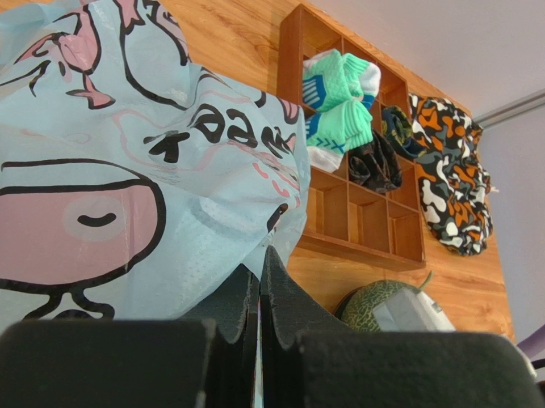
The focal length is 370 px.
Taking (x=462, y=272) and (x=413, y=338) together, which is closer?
(x=413, y=338)

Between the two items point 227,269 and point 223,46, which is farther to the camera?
point 223,46

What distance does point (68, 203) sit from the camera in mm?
112

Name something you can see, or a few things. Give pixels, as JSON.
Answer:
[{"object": "netted melon", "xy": [384, 304]}]

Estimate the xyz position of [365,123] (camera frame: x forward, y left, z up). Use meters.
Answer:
(0.463, -0.115, 0.100)

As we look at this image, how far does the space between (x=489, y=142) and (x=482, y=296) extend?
43.9cm

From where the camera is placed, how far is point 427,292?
627mm

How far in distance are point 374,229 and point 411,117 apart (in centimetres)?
23.7

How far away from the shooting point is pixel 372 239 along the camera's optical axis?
1.772ft

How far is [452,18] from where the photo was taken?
67.1 centimetres

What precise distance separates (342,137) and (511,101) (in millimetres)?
709

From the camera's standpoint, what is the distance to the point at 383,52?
747 mm

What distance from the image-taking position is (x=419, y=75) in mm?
819

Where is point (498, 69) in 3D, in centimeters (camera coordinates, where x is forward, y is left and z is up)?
(80.6, -48.8, 29.0)

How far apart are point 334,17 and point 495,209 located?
0.625 metres

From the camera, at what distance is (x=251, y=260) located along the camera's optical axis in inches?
4.79

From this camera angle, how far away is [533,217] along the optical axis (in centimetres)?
86.3

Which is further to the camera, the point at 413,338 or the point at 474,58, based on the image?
the point at 474,58
